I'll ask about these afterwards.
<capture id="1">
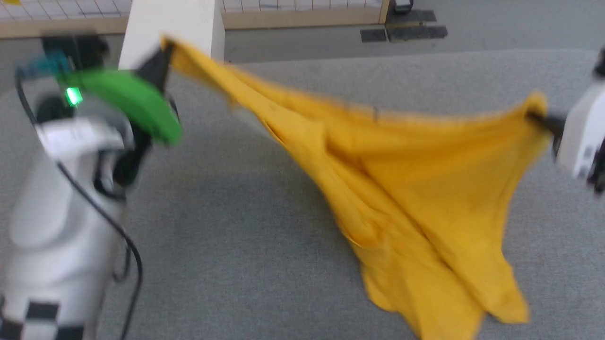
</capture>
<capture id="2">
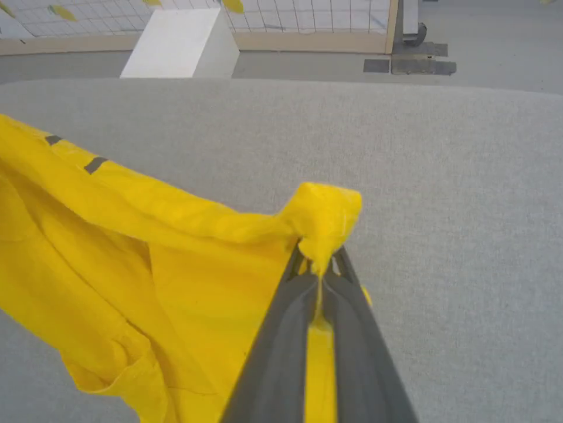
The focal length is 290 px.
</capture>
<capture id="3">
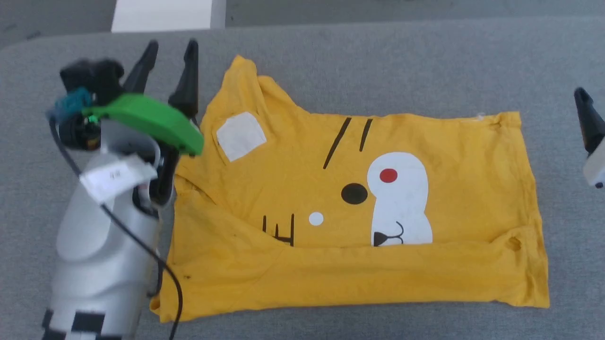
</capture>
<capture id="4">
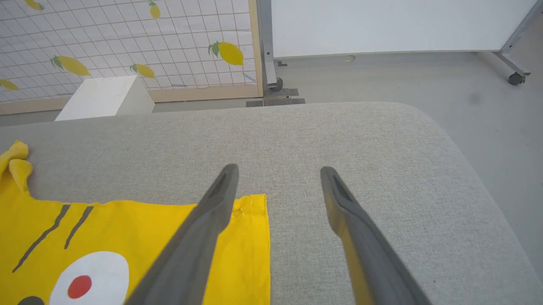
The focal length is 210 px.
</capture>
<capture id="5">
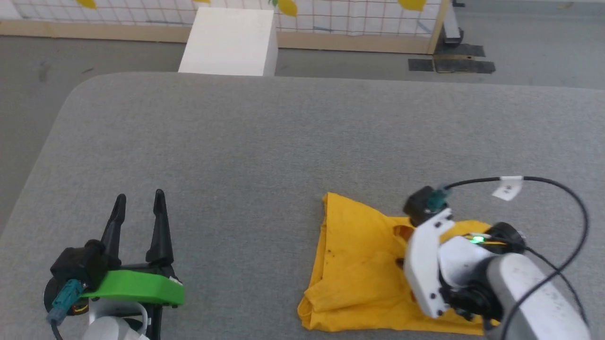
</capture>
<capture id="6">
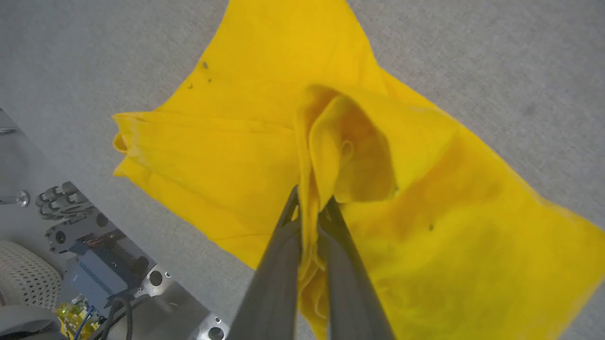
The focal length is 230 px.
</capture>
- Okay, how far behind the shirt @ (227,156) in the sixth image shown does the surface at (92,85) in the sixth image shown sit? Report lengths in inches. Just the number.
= 1.2
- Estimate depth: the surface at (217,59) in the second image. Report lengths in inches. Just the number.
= 32.8
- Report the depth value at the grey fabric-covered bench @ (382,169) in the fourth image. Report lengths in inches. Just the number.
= 11.1
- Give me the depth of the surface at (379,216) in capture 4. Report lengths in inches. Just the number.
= 9.6
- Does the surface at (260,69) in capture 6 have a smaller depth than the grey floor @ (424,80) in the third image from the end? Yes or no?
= yes
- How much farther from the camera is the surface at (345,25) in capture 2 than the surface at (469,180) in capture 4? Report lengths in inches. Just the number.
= 18.5
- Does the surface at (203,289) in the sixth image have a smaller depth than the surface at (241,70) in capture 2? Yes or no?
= yes
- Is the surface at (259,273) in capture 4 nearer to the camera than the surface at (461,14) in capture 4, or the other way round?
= surface at (259,273) in capture 4
